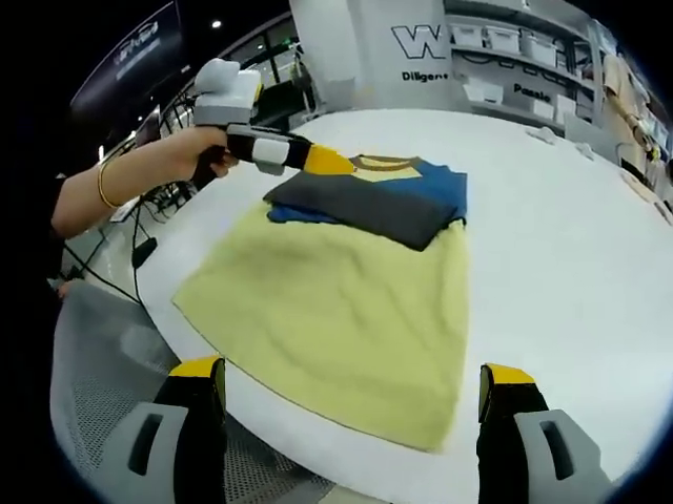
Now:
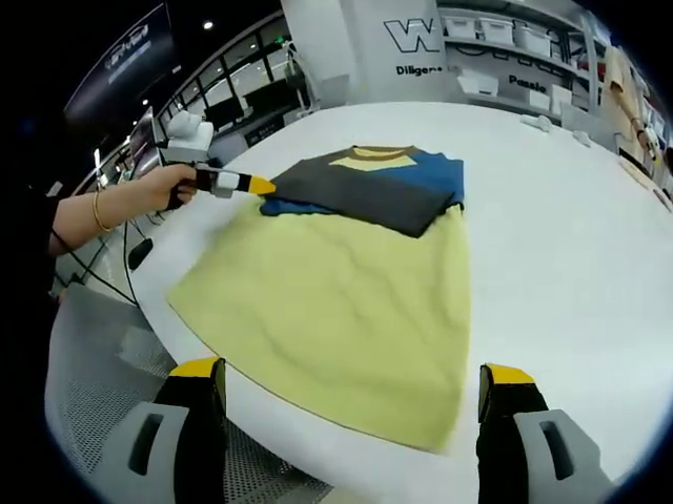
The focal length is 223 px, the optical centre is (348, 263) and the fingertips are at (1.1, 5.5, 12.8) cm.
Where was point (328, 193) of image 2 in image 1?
[335, 203]
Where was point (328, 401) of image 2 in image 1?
[331, 402]
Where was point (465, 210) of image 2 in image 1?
[467, 224]
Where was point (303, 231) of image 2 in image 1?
[310, 239]
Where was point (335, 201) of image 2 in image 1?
[342, 210]
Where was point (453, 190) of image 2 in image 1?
[456, 204]
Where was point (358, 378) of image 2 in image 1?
[360, 381]
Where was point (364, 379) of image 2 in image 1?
[366, 382]
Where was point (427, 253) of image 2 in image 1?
[429, 265]
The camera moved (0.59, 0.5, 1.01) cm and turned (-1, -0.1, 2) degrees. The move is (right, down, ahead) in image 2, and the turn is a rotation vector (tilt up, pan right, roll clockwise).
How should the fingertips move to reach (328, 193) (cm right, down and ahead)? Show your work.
Match in image 1: (335, 203)
Lens distortion: small
Corrected for the turn = (335, 203) rotated by (1, 0.1, -2) degrees = (333, 199)
Disparity in y = 199 - 193 = 6 px, too small to triangulate
Estimated depth ≈ 31.0 cm
Right of the camera ≈ -2.9 cm
Down from the camera ≈ -10.1 cm
From the fingertips = (right, down, depth) - fingertips = (-2.9, -10.1, 31.0) - (1.1, 5.5, 12.8) = (-4.0, -15.6, 18.2) cm
Between the fingers? no
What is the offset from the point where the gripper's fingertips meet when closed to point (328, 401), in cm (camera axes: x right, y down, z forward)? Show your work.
Match in image 1: (331, 402)
Lens distortion: too large to triangulate
Estimated depth ≈ 13.7 cm
Right of the camera ≈ -1.5 cm
Down from the camera ≈ 10.0 cm
From the fingertips = (right, down, depth) - fingertips = (-1.5, 10.0, 13.7) - (1.1, 5.5, 12.8) = (-2.6, 4.5, 0.9) cm
Between the fingers? no
